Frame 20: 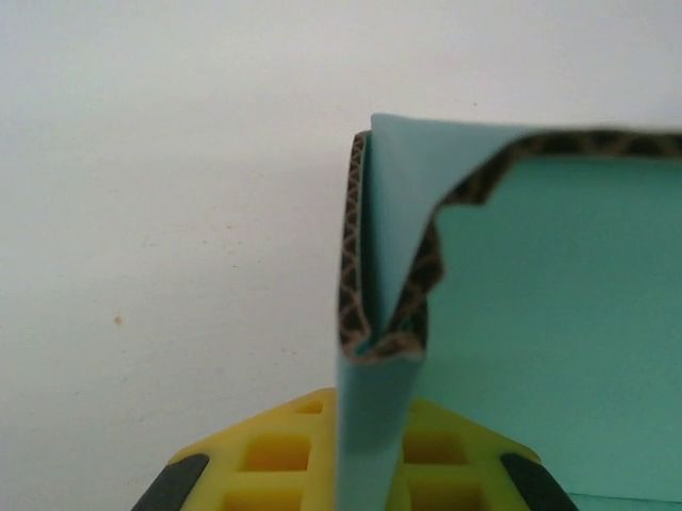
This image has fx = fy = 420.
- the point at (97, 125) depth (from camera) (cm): 20.8
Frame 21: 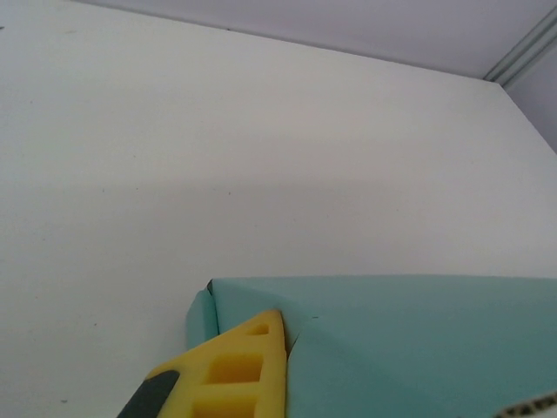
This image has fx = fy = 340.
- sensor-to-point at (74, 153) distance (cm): 21.2
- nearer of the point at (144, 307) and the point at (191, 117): point at (144, 307)
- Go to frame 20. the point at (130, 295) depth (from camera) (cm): 17.1
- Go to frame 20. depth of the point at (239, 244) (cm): 18.7
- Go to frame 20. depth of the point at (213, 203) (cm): 19.5
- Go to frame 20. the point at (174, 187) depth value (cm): 19.7
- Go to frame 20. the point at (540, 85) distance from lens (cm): 25.9
